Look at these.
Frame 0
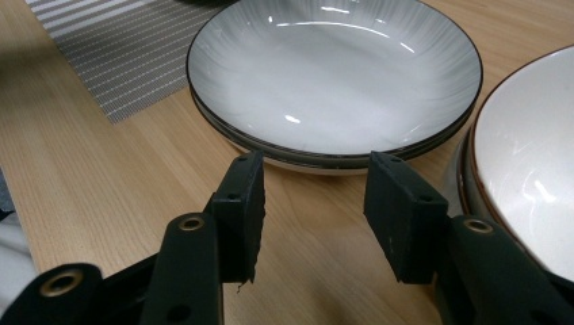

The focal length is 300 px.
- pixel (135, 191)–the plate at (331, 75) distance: 0.151 m
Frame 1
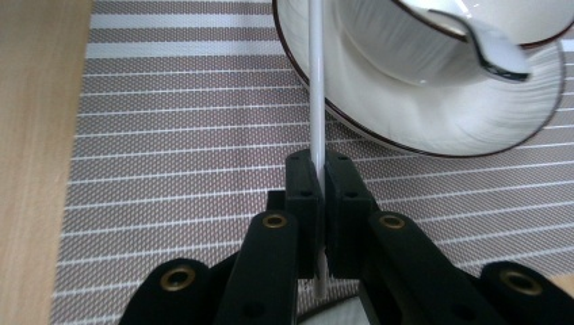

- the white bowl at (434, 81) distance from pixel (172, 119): 0.138 m
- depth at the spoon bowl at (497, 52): 0.096 m
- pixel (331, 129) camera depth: 0.175 m
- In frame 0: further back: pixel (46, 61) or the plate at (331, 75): Pixel (46, 61)
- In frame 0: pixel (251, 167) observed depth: 0.090 m
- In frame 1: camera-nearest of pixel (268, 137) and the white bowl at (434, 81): The white bowl at (434, 81)
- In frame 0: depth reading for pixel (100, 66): 0.246 m
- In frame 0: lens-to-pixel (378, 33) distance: 0.230 m
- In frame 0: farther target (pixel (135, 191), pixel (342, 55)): Pixel (342, 55)
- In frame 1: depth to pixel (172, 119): 0.163 m
